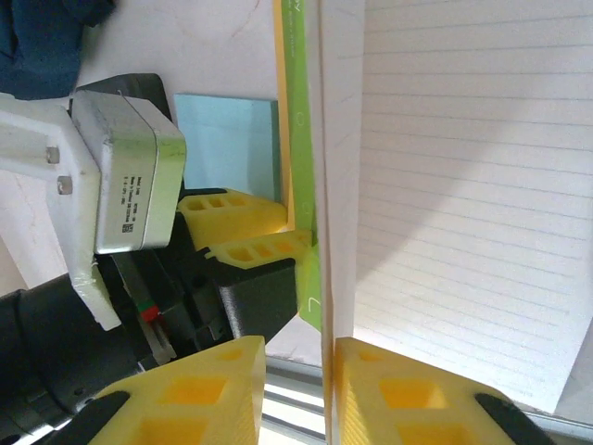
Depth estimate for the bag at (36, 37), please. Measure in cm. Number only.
23.0
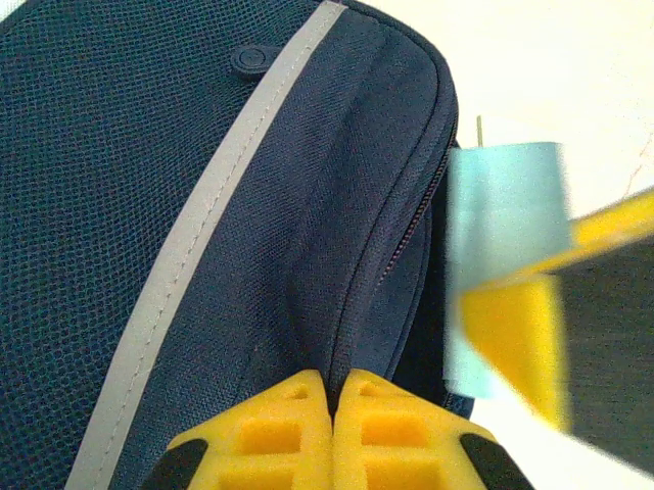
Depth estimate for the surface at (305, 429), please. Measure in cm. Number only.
6.7
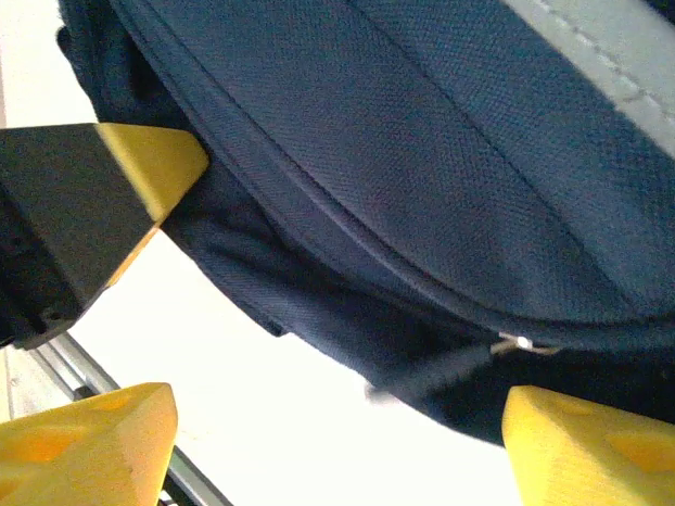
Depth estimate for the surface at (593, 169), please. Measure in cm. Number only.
6.7
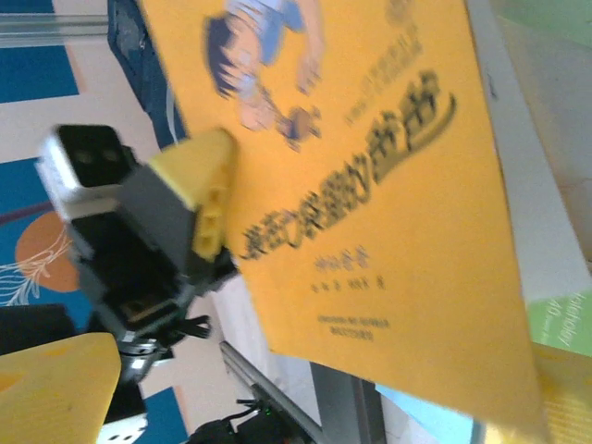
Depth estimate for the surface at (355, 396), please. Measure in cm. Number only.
29.1
